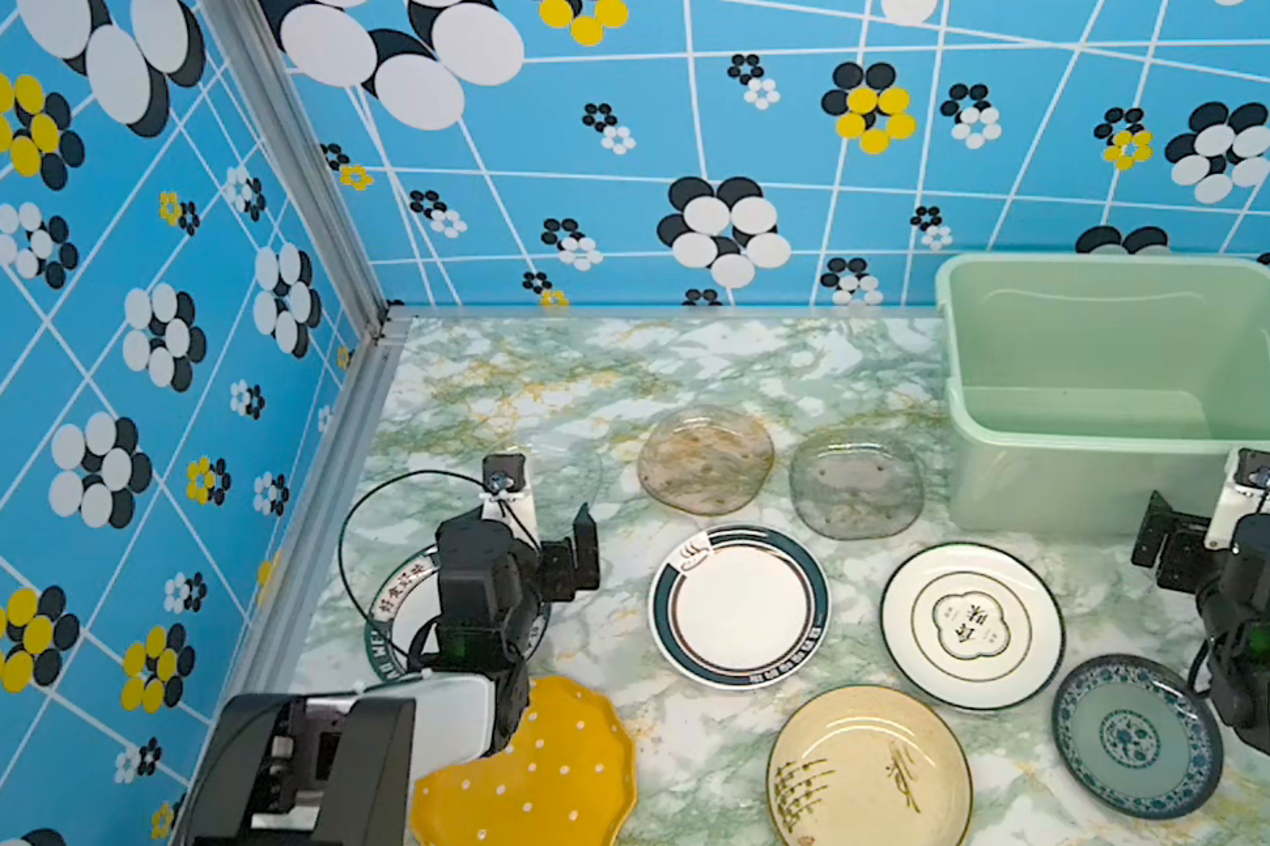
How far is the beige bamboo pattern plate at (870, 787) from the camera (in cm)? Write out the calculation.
Actual size ≈ 17.9 cm
Endpoints: (767, 787), (973, 787)
Size in pixels = 973 − 767 = 206 px
Focal length ≈ 960 px
Depth = focal length × actual size ÷ size in pixels = 960 × 17.9 ÷ 206 = 83.4 cm
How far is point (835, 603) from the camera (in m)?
0.956
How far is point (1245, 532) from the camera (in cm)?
72.1
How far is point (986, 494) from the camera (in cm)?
98.6
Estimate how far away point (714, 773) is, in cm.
86.6
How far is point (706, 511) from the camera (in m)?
1.031
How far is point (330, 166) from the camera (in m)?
1.097
